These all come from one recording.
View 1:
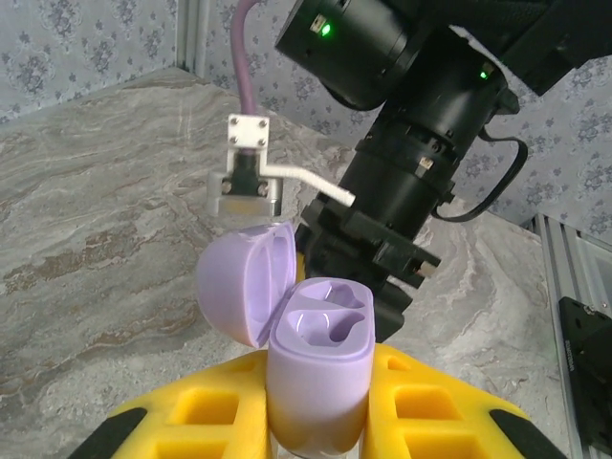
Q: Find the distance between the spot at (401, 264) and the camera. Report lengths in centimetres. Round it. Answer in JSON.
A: {"answer_cm": 19}
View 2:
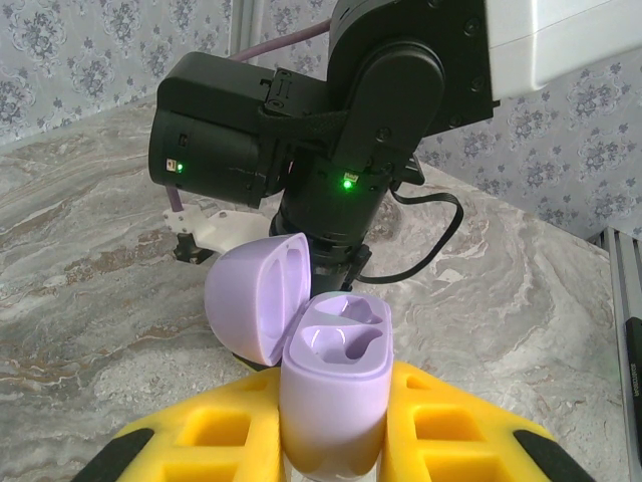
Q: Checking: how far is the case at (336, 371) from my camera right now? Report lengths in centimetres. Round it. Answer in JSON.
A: {"answer_cm": 6}
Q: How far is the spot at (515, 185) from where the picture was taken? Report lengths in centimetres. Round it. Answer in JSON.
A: {"answer_cm": 67}
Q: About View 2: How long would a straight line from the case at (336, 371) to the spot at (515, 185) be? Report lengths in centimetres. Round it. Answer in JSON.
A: {"answer_cm": 70}
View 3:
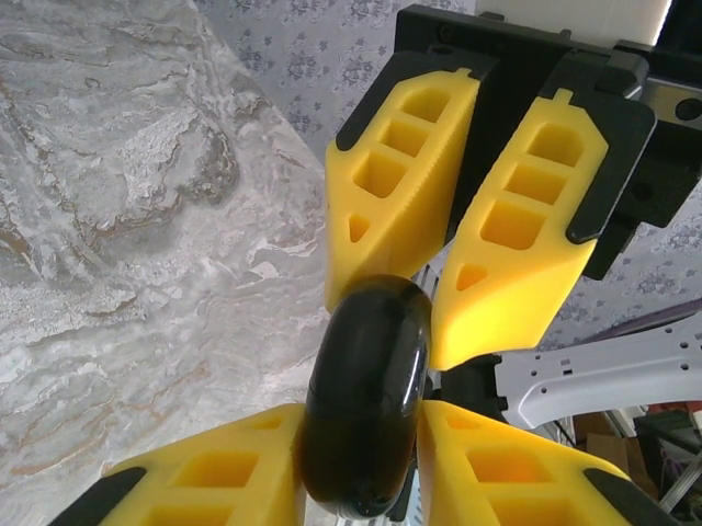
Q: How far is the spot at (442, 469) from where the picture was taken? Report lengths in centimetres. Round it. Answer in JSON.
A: {"answer_cm": 6}
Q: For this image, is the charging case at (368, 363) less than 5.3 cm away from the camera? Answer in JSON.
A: {"answer": false}
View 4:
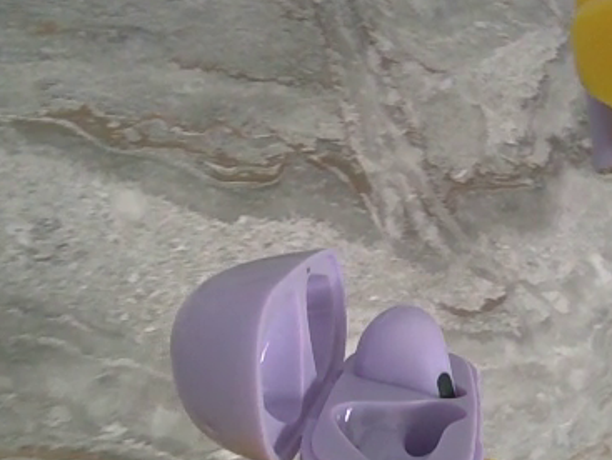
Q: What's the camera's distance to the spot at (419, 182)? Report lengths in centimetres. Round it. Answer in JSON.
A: {"answer_cm": 30}
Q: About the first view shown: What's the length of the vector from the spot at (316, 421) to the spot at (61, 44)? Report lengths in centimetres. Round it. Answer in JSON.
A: {"answer_cm": 62}
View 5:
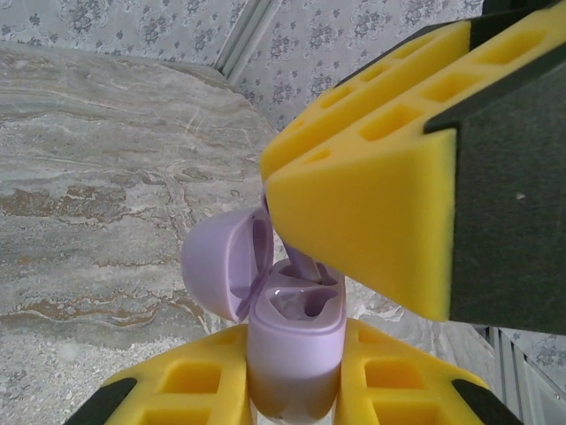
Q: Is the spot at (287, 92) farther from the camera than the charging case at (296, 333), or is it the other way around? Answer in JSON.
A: {"answer": "spot at (287, 92)"}
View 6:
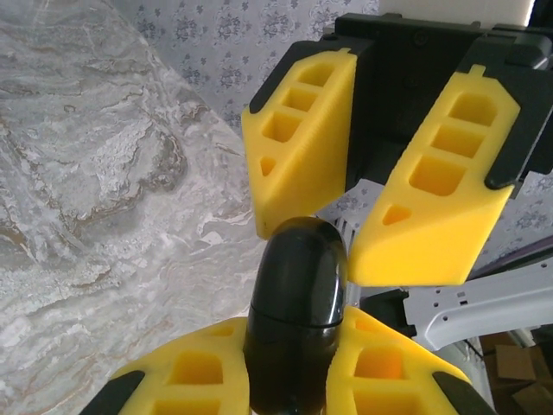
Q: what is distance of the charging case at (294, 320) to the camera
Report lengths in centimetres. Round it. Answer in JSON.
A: {"answer_cm": 7}
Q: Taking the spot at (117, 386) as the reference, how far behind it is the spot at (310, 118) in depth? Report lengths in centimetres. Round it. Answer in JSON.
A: {"answer_cm": 4}
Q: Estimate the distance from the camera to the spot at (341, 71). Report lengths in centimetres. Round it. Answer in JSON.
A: {"answer_cm": 10}
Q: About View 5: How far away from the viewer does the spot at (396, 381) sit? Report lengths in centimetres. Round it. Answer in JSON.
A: {"answer_cm": 7}
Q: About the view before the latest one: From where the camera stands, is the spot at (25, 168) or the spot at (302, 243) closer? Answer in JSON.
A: {"answer": "spot at (302, 243)"}
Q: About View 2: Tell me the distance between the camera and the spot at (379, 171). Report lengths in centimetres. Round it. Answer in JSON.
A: {"answer_cm": 18}
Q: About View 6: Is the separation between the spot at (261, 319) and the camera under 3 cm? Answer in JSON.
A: {"answer": false}
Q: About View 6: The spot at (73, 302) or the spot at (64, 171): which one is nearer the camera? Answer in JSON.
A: {"answer": "spot at (73, 302)"}
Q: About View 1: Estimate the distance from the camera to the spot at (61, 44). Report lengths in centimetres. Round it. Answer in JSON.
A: {"answer_cm": 51}
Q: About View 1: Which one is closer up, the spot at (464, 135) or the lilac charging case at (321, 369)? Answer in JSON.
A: {"answer": "lilac charging case at (321, 369)"}
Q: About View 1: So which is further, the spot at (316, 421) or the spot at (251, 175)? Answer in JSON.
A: {"answer": "spot at (251, 175)"}
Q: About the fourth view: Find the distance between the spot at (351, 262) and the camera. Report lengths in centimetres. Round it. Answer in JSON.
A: {"answer_cm": 26}
